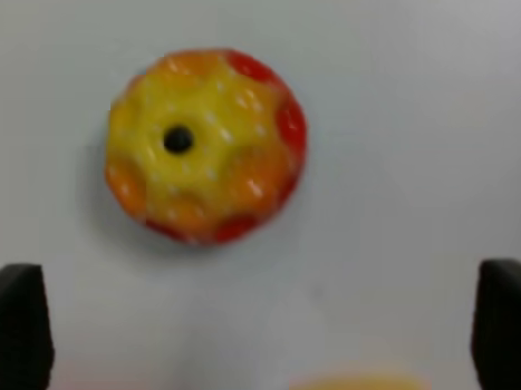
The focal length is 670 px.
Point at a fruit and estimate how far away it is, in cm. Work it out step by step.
Location: (205, 145)
Opposite edges: (109, 135), (304, 157)
Apparent size = √((304 - 109)² + (157 - 135)²) = 196 px
True size ≈ 6.3 cm
Depth = focal length × true size / apparent size = 670 × 6.3 / 196 = 21.5 cm
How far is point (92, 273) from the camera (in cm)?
24.0
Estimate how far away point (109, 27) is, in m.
0.247
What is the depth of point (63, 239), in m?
0.242
